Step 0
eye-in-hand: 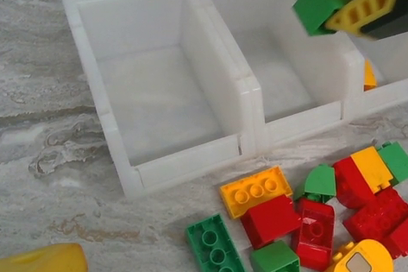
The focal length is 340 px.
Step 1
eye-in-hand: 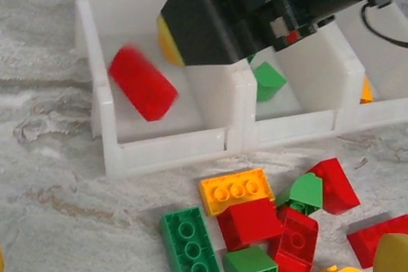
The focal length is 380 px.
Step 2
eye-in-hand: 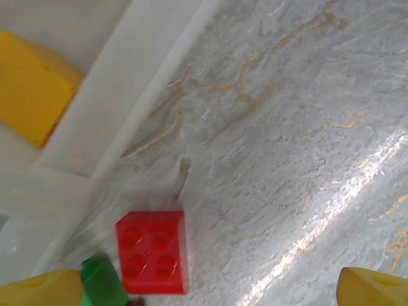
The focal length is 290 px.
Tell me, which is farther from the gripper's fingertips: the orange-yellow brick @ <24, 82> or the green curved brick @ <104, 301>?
orange-yellow brick
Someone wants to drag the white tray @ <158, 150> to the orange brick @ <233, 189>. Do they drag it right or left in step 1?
right
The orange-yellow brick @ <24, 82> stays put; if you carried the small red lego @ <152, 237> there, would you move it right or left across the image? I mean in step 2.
left
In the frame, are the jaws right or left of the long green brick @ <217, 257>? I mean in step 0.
right
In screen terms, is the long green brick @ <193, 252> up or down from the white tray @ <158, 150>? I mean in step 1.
down
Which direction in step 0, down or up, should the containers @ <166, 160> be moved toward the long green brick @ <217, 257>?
down
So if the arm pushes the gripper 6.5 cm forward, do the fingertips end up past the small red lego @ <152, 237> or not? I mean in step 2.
Yep
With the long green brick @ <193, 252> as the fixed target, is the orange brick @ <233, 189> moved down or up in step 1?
down
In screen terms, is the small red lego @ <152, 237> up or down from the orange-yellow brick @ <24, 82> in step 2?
down
